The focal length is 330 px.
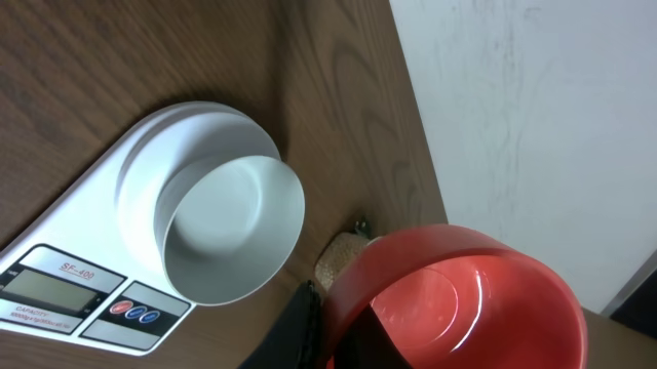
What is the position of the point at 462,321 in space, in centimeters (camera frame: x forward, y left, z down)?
(11.1, -4.4, 4.5)

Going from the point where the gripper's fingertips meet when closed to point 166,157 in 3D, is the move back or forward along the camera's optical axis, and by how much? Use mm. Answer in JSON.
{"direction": "forward", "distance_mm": 136}

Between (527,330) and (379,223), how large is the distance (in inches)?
18.98

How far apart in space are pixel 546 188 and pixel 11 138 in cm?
62.1

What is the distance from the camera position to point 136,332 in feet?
0.929

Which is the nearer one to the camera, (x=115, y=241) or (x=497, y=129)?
(x=115, y=241)

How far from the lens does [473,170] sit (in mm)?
601

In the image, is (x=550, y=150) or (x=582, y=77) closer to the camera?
(x=582, y=77)

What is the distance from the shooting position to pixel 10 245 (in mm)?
203

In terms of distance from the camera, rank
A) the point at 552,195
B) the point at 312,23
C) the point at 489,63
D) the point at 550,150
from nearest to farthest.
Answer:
the point at 312,23, the point at 489,63, the point at 550,150, the point at 552,195

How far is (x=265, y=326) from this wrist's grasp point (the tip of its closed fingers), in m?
0.389

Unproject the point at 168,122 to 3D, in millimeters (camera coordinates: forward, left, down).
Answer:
(233, 114, -44)

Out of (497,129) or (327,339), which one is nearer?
(327,339)

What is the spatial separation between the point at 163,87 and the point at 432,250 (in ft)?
0.805

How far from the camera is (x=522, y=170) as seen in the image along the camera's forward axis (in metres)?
0.521

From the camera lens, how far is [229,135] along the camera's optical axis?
0.260 meters

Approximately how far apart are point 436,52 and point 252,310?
40.4 cm

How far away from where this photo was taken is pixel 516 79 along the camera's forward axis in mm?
393

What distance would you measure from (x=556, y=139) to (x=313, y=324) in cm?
47.2

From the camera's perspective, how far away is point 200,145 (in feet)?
0.805

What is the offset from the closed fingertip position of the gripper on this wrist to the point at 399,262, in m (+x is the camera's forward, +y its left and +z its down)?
(-0.018, -0.017, -0.016)

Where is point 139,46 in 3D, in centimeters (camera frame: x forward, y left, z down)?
(22.9, 13.3, -9.6)

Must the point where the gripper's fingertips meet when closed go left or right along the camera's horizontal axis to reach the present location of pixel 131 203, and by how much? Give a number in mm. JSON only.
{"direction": "left", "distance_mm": 135}

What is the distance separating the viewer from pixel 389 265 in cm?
7.8

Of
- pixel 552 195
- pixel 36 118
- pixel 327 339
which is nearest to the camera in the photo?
pixel 327 339

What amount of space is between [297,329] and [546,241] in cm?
72.0

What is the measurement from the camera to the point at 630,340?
708 millimetres
